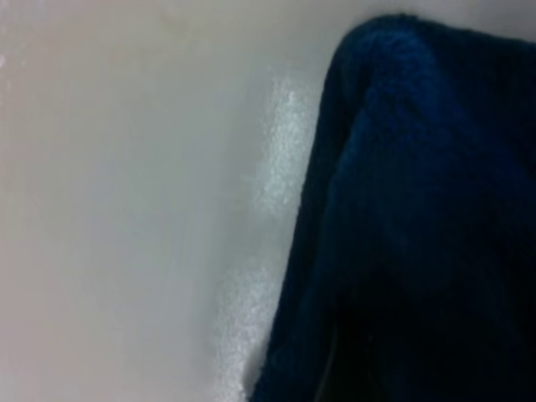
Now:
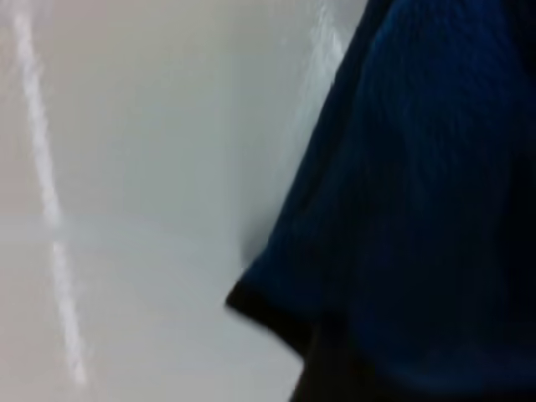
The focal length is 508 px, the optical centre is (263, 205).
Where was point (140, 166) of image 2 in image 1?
[140, 198]
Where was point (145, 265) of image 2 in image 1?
[119, 314]
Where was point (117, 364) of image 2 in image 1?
out of view
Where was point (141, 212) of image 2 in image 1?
[129, 251]
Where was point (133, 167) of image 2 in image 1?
[131, 197]
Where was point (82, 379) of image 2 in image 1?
out of view
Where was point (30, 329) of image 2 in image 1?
out of view
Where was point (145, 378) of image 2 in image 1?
out of view
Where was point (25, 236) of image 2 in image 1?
out of view
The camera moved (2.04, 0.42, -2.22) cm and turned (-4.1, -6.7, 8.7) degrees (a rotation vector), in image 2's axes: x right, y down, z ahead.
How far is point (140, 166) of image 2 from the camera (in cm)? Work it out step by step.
In image 1: (140, 198)
Lens distortion: small
Corrected for the turn = (140, 198) rotated by (4.1, 6.7, -8.7) degrees = (199, 176)
Shift in x = 199 - 140 = 59 px
Pixels from centre = 199 - 263 = -64 px
Depth = (focal length * move right - pixels from centre * move ahead) / shift = (508 * 2.04 - (-64) * (-2.22)) / 59 = (1036.32 - 142.08) / 59 = 894.24 / 59 = 15.2 cm
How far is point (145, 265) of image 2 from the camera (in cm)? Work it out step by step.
In image 1: (119, 314)
Lens distortion: small
Corrected for the turn = (119, 314) rotated by (4.1, 6.7, -8.7) degrees = (197, 290)
Shift in x = 197 - 145 = 52 px
Pixels from centre = 197 - 263 = -66 px
Depth = (focal length * move right - pixels from centre * move ahead) / shift = (508 * 2.04 - (-66) * (-2.22)) / 52 = (1036.32 - 146.52) / 52 = 889.8 / 52 = 17.1 cm
